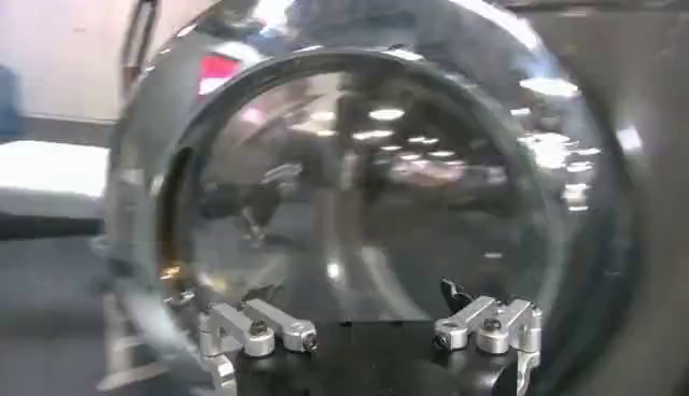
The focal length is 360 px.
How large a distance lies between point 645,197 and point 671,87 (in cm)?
10.4

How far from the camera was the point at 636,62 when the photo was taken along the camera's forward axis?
1.132 ft

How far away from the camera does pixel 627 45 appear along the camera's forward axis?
34.9cm

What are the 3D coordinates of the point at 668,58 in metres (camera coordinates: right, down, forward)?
(0.296, -0.136, 0.328)

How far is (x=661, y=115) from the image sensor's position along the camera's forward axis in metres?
0.335

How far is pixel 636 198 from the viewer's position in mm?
352

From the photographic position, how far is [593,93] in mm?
373

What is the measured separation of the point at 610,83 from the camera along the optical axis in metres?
0.361

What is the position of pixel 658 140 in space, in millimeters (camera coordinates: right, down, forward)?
(297, -62, 339)

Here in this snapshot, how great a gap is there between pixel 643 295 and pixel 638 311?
0.062 ft

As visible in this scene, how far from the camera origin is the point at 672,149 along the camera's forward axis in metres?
0.332

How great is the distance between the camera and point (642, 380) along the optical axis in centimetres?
37.7

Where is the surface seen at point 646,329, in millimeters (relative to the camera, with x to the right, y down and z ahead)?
(309, 130, 366)

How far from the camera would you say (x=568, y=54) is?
38.8 cm
